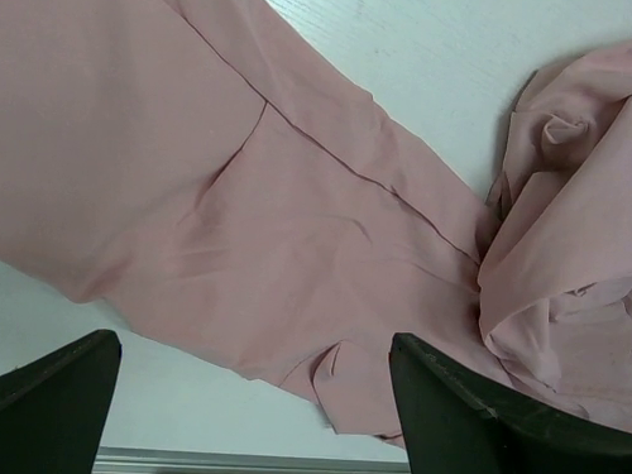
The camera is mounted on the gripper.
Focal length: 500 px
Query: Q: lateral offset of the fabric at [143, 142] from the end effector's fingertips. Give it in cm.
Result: left: 7.7 cm
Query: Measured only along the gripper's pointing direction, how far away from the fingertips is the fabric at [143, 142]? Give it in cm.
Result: 19.1 cm
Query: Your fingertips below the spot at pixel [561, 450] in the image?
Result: no
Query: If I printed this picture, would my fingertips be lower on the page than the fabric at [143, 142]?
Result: yes
